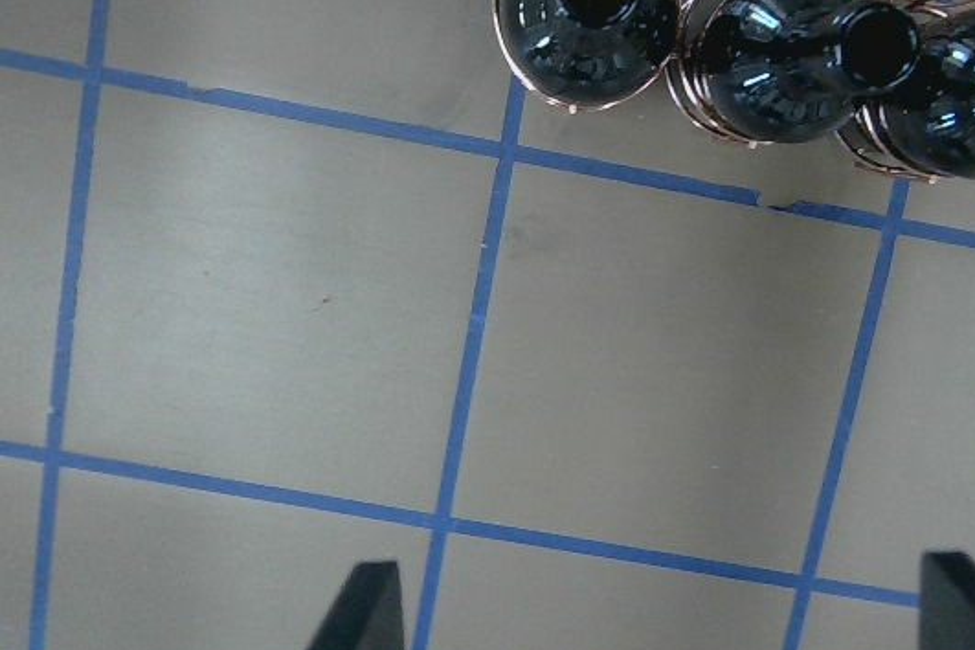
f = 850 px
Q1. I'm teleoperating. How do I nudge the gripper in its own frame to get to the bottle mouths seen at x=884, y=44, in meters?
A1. right: 0.076 meters; up: 0.115 meters; forward: 0.108 meters

